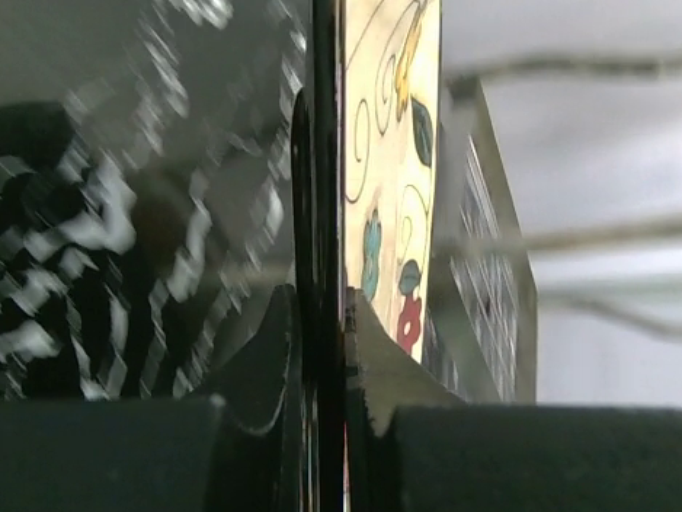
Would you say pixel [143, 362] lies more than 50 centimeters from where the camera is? no
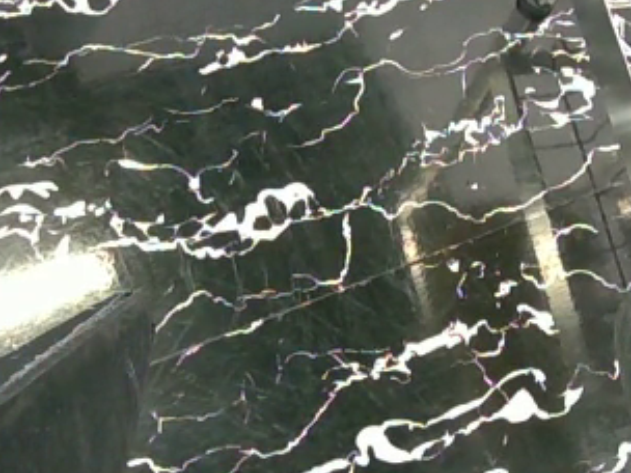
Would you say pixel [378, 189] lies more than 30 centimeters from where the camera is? yes
